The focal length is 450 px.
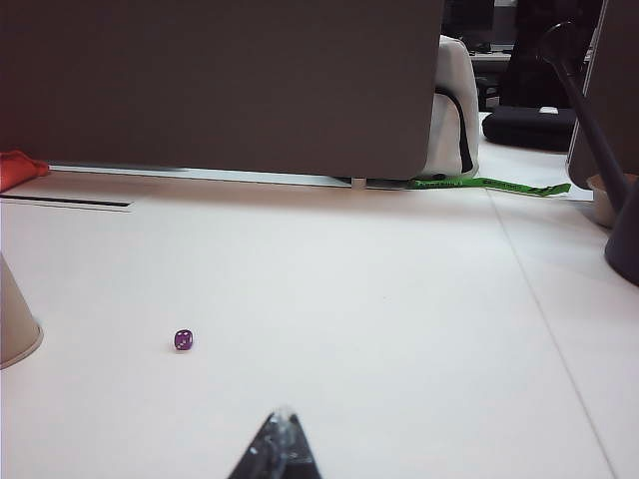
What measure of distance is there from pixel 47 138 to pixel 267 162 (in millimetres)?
374

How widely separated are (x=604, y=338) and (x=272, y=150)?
0.500m

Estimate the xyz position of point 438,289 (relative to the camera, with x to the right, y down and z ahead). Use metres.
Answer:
(0.113, 0.052, 0.452)

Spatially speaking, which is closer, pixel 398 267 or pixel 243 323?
pixel 243 323

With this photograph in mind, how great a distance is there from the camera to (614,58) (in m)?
0.588

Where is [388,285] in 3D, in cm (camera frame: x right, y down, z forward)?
(6.4, 4.8, 45.8)

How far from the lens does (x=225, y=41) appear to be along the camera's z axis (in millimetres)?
634

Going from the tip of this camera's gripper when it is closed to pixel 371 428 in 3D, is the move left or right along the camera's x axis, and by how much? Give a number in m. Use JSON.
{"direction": "right", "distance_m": 0.039}

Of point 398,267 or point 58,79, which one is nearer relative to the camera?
point 398,267

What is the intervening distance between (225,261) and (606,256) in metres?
0.428

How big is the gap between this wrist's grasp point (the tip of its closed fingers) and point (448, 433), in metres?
0.235

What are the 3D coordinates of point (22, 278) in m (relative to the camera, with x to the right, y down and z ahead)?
(-0.310, 0.042, 0.467)

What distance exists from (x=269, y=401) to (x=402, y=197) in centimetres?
43.7

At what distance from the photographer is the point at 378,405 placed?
1.036 feet

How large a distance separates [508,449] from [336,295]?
0.663ft

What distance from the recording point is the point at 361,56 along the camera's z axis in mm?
616

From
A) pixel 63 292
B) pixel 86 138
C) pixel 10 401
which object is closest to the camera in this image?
pixel 10 401

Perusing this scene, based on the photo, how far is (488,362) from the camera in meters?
0.356

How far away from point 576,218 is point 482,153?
0.333 meters

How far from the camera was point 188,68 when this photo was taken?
66.0cm

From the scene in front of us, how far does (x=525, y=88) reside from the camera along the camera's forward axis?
2.791 metres

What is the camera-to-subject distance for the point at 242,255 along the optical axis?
1.689 ft

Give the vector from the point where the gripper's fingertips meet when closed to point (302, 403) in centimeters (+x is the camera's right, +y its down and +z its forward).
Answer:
(-0.7, 7.8, 22.2)

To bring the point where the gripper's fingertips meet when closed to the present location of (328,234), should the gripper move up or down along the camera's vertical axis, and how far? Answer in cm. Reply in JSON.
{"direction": "up", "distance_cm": 4.2}

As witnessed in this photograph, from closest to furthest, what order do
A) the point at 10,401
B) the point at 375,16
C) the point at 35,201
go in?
the point at 10,401 → the point at 375,16 → the point at 35,201

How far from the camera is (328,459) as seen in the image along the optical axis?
27.7 cm

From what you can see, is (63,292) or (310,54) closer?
(63,292)
